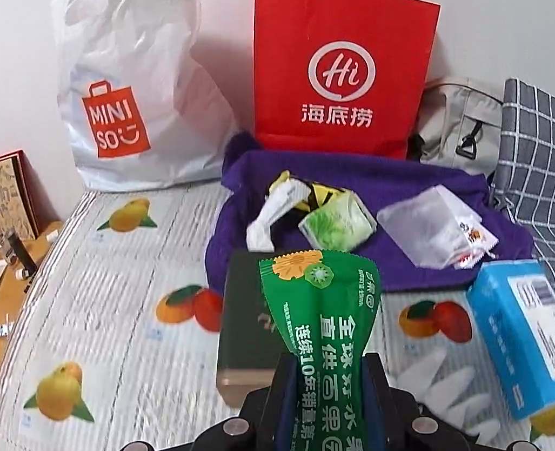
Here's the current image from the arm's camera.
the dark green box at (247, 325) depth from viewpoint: 24 cm.
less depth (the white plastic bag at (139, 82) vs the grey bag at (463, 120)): The white plastic bag.
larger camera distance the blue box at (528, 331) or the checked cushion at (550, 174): The checked cushion.
